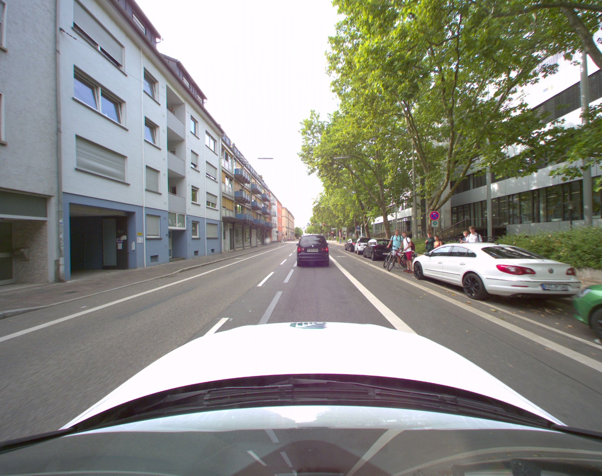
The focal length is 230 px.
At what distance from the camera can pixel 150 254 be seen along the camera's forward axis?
13.0m

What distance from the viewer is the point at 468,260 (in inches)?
234

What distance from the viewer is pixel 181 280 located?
29.9 feet

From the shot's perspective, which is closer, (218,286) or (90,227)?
(218,286)

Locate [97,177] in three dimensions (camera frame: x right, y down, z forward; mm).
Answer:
(-9096, -2545, 9860)

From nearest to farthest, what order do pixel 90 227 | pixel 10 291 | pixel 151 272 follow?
pixel 10 291, pixel 151 272, pixel 90 227

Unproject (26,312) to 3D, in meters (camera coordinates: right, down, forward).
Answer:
(-6.71, 1.81, 5.41)

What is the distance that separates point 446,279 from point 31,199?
551 inches

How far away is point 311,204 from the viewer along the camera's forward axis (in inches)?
2343

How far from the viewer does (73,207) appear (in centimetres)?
923

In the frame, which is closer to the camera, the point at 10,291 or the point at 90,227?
the point at 10,291

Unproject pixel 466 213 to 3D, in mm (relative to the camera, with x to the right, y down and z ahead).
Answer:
(23820, -3369, 33166)

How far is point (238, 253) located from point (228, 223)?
411 cm

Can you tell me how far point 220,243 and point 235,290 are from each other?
57.9 feet

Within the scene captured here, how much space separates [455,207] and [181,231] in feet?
130

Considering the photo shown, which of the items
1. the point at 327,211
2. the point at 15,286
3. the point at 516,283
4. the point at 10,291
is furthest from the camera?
the point at 327,211

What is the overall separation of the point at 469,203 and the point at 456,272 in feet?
97.1

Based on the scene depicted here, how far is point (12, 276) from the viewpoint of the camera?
8.05 m

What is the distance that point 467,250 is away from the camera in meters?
6.15

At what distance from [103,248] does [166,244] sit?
314cm

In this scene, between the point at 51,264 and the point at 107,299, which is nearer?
the point at 107,299

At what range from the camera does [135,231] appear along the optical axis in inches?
474

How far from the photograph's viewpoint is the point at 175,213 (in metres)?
15.6
